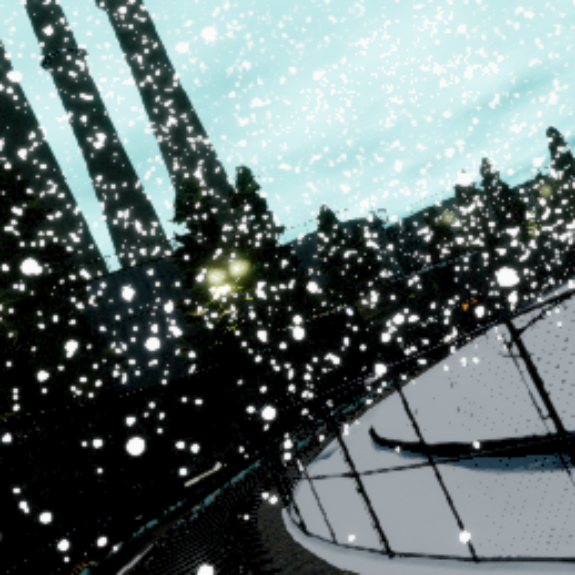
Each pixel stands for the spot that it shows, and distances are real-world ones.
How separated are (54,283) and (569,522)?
1506 inches

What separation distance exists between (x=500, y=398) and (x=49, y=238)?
109 ft

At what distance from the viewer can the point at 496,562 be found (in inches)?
270

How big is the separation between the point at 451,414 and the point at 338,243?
43.0 meters

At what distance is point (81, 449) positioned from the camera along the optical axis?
21.9m

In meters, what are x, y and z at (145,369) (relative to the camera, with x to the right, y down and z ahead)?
(-7.90, 4.72, 47.21)

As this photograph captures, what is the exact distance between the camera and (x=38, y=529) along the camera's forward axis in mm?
17953

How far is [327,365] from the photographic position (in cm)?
3933

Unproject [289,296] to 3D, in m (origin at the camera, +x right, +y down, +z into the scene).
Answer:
(0.65, 0.46, 50.70)

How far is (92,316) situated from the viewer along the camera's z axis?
1868 inches

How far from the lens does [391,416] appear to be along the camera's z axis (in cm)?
2259

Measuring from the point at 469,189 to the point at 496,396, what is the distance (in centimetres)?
5952

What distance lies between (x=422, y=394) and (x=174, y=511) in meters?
9.44

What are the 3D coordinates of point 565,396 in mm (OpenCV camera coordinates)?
(4792, 1886, 11718)

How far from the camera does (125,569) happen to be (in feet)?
67.0

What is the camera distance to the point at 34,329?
1658 inches

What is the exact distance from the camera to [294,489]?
1827cm
